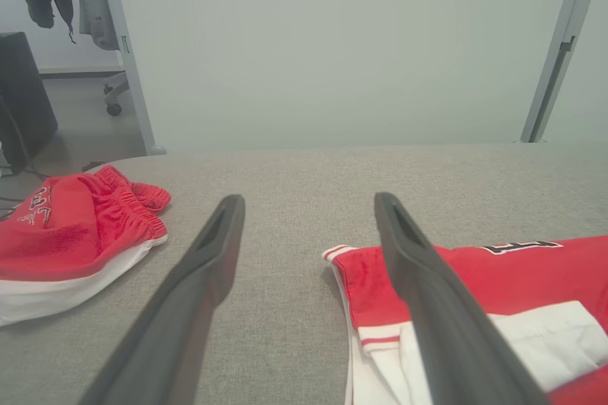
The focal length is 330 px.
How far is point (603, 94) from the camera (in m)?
0.823
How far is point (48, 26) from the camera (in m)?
1.788
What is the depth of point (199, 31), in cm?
71.5
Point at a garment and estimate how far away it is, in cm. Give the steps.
Location: (82, 230)
Edges: (5, 220), (73, 307)
Size in pixels = sqrt((73 - 5)**2 + (307 - 220)**2) = 110 px
Actual size ~ 8.3 cm
Depth = focal length * actual size / size in pixels = 330 * 8.3 / 110 = 24.9 cm
